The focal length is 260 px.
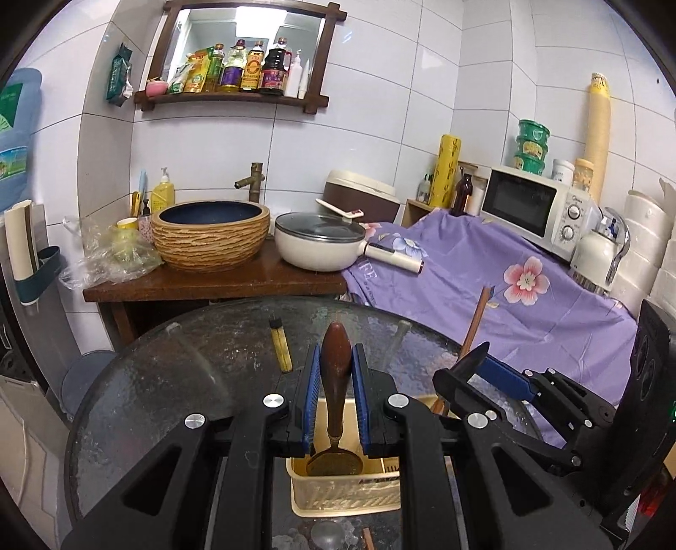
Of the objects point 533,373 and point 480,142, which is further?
point 480,142

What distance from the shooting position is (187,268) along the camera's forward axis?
2.030ft

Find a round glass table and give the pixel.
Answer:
(168, 380)

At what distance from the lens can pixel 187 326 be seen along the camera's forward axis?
18.01 inches

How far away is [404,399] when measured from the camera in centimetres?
7.6

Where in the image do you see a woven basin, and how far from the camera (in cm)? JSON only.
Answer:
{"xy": [211, 235], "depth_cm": 57.6}

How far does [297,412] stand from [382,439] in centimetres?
2.8

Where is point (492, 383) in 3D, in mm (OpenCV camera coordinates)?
(109, 69, 150)

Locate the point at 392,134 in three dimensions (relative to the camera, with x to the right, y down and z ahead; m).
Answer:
(0.253, -0.688, 1.031)

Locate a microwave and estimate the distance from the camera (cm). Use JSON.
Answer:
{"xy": [532, 207], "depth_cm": 69.4}

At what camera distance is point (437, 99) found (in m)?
0.997

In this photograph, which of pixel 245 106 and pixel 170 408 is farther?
pixel 245 106

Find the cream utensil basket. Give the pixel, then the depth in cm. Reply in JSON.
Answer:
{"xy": [347, 495], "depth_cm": 15.7}

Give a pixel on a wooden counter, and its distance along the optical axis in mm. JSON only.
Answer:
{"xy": [211, 283], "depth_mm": 611}

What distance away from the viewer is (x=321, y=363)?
0.112 meters

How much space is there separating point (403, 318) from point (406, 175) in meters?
0.841

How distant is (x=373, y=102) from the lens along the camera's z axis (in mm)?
927

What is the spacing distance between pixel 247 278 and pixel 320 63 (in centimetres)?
87.6

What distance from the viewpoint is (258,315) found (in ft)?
1.759

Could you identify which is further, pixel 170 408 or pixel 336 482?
pixel 170 408

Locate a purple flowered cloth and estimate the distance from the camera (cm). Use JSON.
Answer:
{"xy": [507, 288], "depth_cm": 69.9}

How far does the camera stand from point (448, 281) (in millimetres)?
739

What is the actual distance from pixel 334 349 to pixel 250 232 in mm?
615
